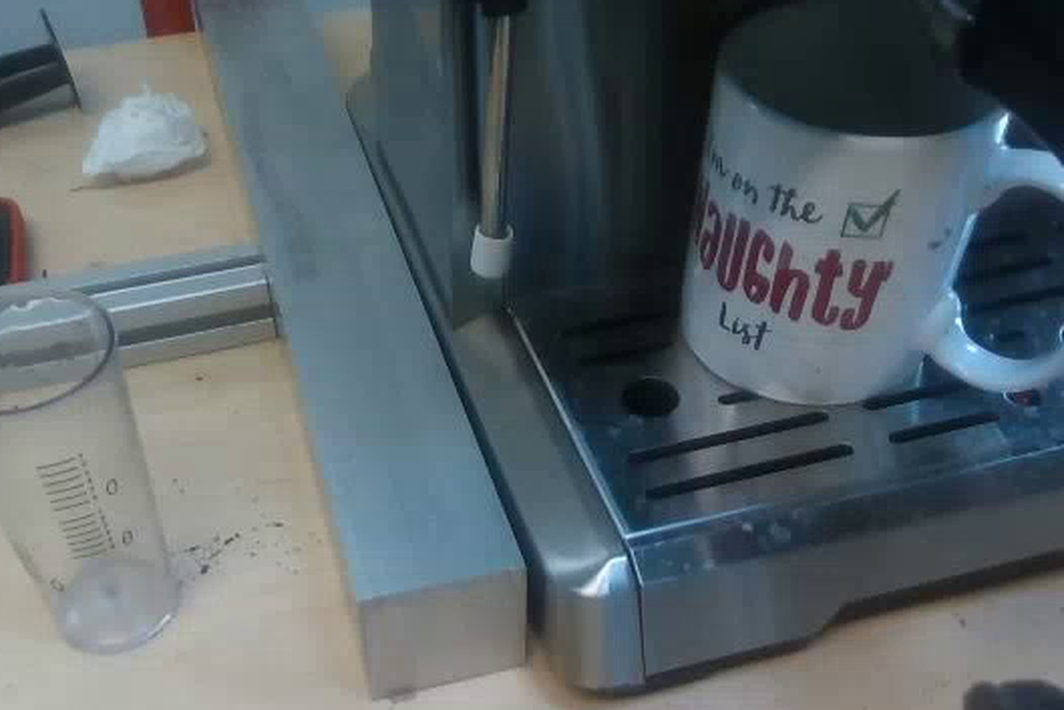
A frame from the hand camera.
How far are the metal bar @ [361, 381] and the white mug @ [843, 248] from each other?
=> Approx. 15.7 cm.
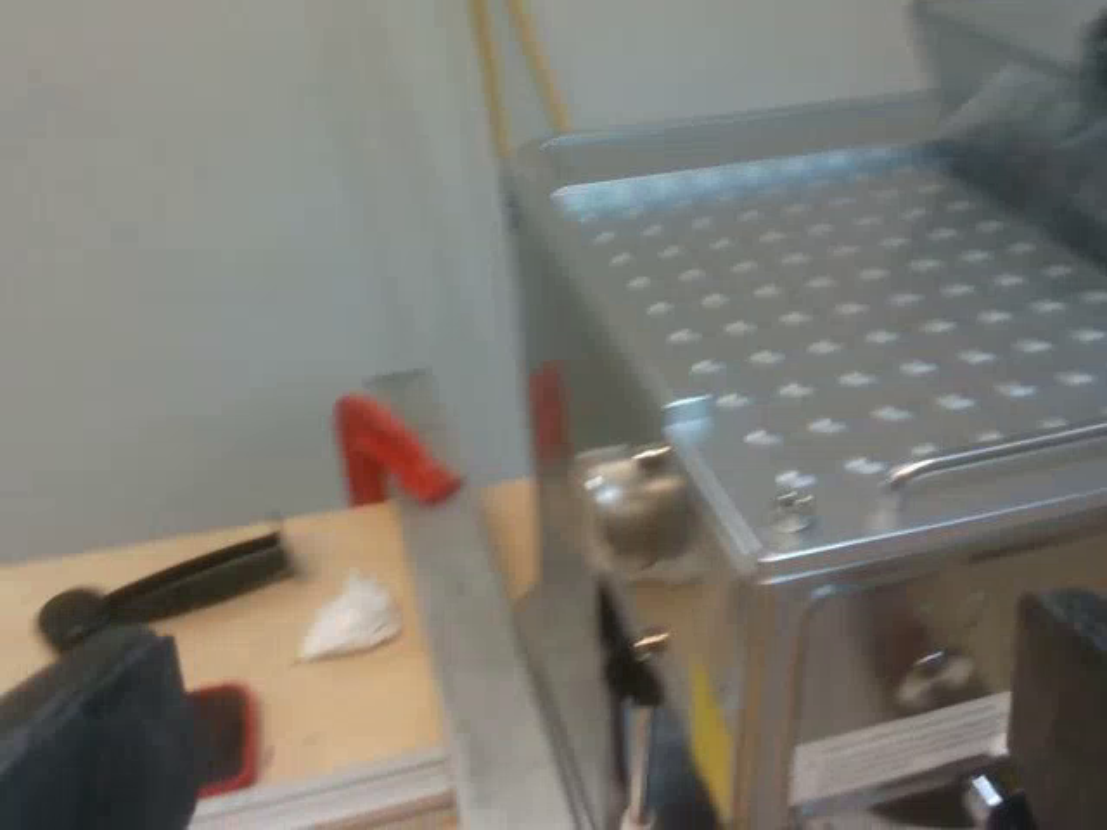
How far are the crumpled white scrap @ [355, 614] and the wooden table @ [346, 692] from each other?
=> Approx. 4.5 cm.
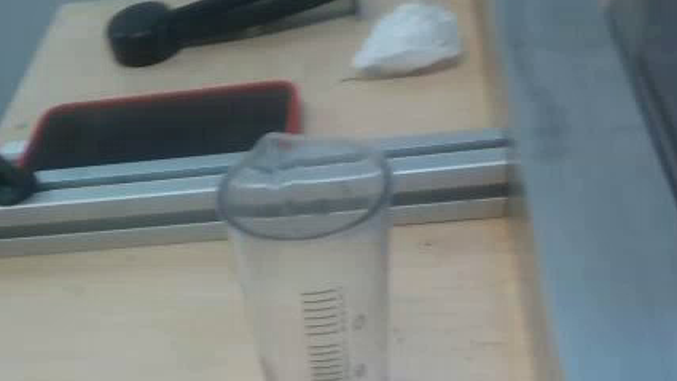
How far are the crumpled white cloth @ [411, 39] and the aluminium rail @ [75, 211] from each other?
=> Approx. 20.5 cm.
